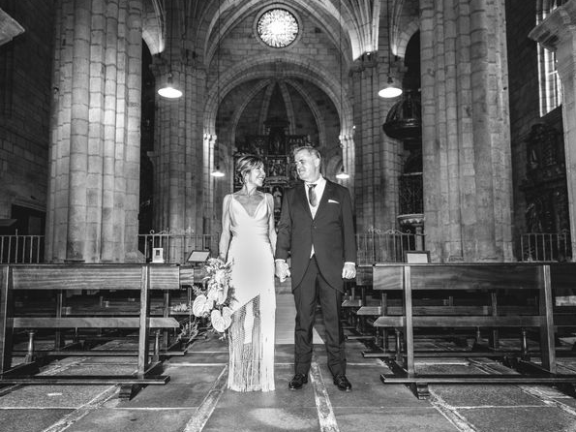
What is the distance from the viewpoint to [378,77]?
700 inches

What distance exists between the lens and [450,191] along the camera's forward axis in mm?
8294

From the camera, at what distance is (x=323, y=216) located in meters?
3.50

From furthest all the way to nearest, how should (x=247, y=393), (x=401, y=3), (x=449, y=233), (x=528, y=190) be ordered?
1. (x=401, y=3)
2. (x=528, y=190)
3. (x=449, y=233)
4. (x=247, y=393)

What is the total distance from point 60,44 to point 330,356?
31.1 ft

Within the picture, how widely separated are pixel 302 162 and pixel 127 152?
6953mm

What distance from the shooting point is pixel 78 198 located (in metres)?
8.34

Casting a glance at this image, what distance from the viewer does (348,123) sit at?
24529 mm

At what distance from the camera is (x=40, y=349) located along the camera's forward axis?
5289 mm

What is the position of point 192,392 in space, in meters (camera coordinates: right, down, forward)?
(-0.70, 1.28, 3.25)

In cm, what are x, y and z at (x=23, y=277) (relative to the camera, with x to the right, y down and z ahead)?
(-204, 47, 345)

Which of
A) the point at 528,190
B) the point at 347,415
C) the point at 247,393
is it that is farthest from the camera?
the point at 528,190

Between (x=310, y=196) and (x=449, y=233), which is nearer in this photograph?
(x=310, y=196)

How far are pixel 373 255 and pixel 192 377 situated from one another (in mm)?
12548

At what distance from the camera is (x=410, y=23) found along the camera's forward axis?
1799 cm

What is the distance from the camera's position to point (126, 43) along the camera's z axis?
367 inches

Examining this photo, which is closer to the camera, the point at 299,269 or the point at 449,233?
the point at 299,269

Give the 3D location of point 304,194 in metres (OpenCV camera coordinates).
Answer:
(0.13, -0.18, 3.63)

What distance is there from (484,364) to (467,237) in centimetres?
377

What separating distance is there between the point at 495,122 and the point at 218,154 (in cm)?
2130

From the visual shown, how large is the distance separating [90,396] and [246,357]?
1129 millimetres

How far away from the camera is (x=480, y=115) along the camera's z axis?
7.69 metres

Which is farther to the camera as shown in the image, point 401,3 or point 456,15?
point 401,3
